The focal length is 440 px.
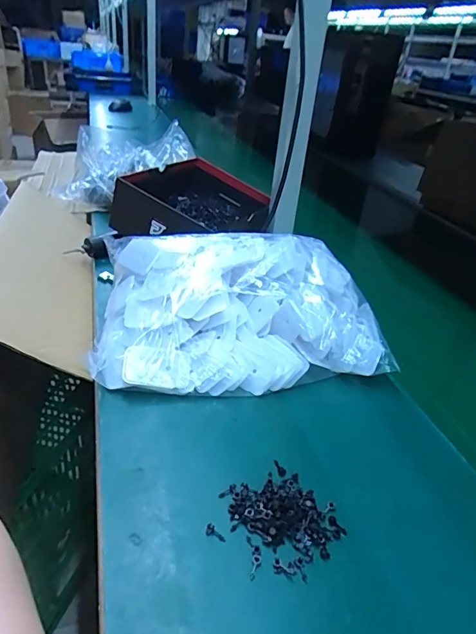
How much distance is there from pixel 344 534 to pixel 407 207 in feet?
3.55

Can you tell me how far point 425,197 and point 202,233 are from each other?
81.2 centimetres

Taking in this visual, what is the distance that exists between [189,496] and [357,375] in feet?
0.83

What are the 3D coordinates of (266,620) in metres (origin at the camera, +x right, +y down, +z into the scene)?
(0.020, 0.207, 0.302)

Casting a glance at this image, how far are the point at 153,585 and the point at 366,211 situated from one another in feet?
4.38

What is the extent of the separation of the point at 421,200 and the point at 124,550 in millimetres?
1124

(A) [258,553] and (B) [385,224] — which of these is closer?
(A) [258,553]

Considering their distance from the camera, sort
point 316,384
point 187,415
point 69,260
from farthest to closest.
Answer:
point 69,260, point 316,384, point 187,415

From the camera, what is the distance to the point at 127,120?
194.5cm

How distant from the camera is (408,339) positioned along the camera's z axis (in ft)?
2.72

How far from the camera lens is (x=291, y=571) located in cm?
33.1

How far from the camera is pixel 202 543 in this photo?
0.35 m

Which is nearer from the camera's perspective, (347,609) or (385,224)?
(347,609)

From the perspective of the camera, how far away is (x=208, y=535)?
0.35 m

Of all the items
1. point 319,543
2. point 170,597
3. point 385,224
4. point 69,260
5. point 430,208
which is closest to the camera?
point 170,597

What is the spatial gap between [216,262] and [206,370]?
150 millimetres

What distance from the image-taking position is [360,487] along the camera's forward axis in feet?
1.32

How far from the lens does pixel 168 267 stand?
0.55 metres

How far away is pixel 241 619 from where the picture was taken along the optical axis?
0.988 feet

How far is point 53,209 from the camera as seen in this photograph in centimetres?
83.7

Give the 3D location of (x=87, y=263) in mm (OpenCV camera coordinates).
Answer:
(-249, -89, 732)

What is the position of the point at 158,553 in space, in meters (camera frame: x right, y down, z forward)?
(-0.060, 0.180, 0.335)

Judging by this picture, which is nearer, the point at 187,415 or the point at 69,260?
the point at 187,415
